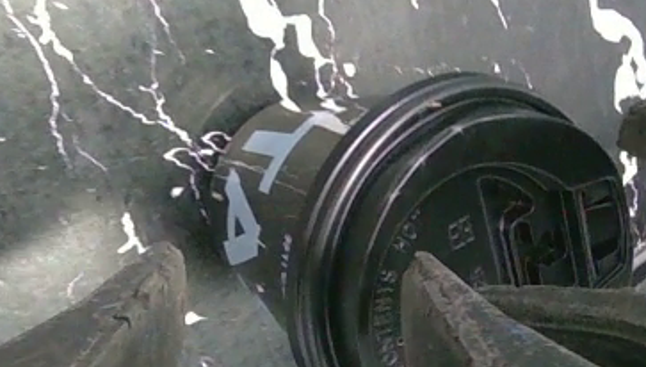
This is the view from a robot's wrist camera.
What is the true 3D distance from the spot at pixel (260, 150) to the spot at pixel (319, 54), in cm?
About 6.0 centimeters.
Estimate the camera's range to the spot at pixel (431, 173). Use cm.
About 15.9 centimeters.
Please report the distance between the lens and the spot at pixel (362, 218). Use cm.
About 15.8 centimeters.
